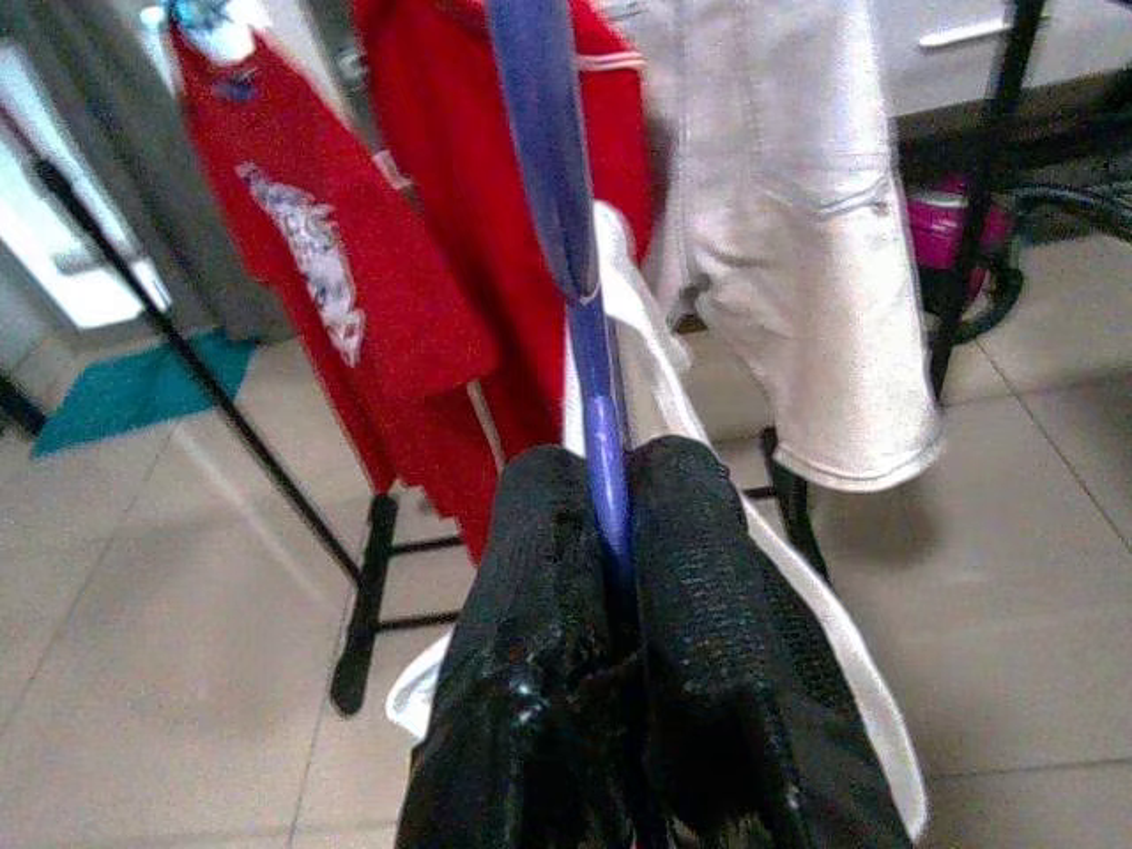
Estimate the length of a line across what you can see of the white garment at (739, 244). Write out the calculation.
Physical size ≈ 21.1 cm
Edges: (649, 260), (903, 216)
Apparent size = √((903 − 649)² + (260 − 216)²) = 258 px
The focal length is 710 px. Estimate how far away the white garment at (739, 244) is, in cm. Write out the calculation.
Depth = focal length × physical size / apparent size = 710 × 21.1 / 258 = 58.1 cm
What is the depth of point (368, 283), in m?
0.556
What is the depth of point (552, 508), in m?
0.077
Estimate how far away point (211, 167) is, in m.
0.694
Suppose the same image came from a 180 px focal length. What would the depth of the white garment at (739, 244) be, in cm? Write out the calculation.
Depth = focal length × physical size / apparent size = 180 × 21.1 / 258 = 14.7 cm
